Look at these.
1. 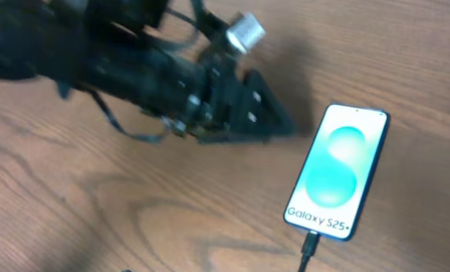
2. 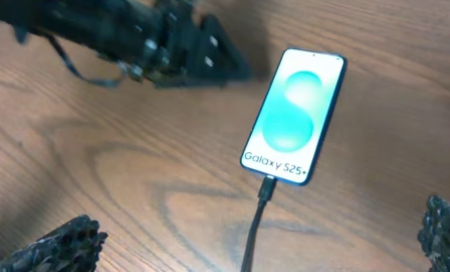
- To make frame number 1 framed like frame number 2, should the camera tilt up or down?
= down
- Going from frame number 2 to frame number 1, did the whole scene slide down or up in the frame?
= down
